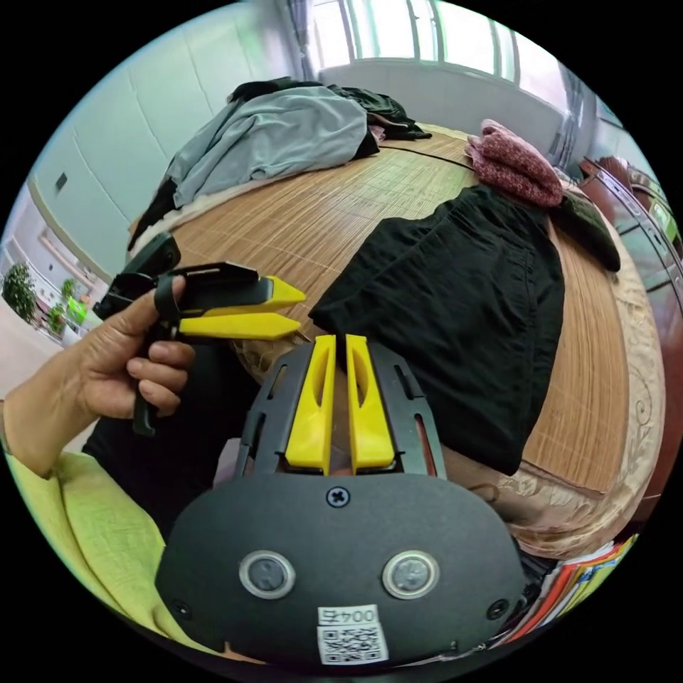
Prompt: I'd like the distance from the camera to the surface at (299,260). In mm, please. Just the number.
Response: 281

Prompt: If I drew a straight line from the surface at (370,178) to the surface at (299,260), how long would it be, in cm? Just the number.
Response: 33.5

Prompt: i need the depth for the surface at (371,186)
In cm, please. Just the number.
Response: 36.6

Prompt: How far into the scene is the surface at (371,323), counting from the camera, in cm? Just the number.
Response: 19.9

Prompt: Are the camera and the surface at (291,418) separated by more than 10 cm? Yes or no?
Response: no

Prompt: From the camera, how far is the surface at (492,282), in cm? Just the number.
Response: 20.1

